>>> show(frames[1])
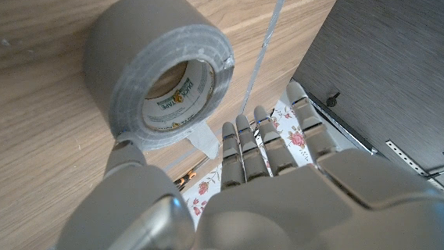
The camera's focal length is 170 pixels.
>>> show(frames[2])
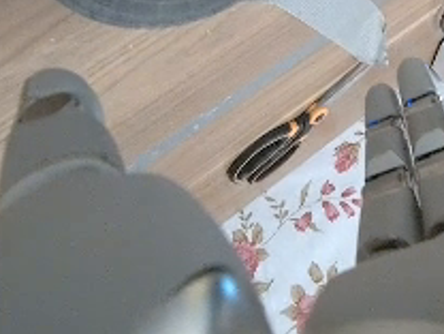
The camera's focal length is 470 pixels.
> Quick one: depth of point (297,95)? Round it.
The camera is 48 cm from point (297,95).
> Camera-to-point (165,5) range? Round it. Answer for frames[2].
About 20 cm from the camera.
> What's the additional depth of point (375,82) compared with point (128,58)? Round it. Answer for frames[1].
Roughly 128 cm.
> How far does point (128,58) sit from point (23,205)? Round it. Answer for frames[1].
Close to 21 cm.
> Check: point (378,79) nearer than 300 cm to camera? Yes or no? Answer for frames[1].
yes
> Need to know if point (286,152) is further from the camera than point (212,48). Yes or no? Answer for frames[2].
yes
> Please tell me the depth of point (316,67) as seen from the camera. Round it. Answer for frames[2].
The camera is 45 cm from point (316,67).
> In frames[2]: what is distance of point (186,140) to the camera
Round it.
Depth: 42 cm.
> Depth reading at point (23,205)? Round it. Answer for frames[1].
It's 18 cm away.
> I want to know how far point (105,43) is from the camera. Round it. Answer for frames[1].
It's about 11 cm away.
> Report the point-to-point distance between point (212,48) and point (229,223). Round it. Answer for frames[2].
36 cm
